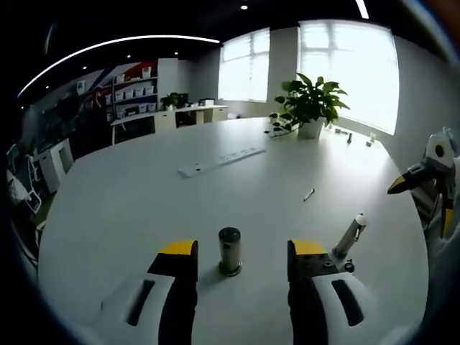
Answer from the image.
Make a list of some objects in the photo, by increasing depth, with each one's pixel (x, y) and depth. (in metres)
- silver metal cylinder: [229, 238], 0.121 m
- silver metal cylinder: [352, 234], 0.134 m
- white power strip: [198, 168], 0.371 m
- green potted plant: [306, 106], 0.657 m
- white desk: [164, 120], 2.277 m
- white cabinet: [166, 121], 2.305 m
- green potted plant: [169, 102], 2.557 m
- white storage bin: [146, 71], 3.178 m
- white storage bin: [139, 92], 3.327 m
- white storage bin: [149, 90], 3.529 m
- white storage bin: [142, 108], 3.616 m

